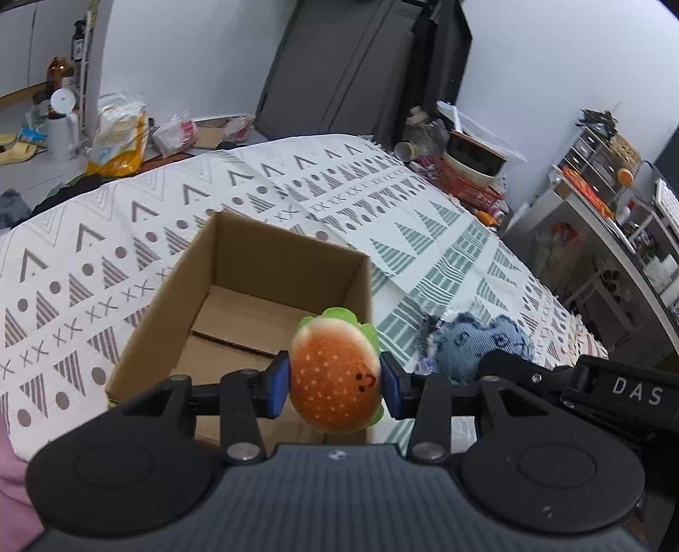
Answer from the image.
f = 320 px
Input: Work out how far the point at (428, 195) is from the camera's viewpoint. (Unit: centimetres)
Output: 65.1 centimetres.
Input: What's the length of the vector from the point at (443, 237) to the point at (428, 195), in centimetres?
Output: 13.9 centimetres.
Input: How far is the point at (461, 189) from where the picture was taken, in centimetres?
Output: 69.6 centimetres.
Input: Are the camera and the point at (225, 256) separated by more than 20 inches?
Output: No.
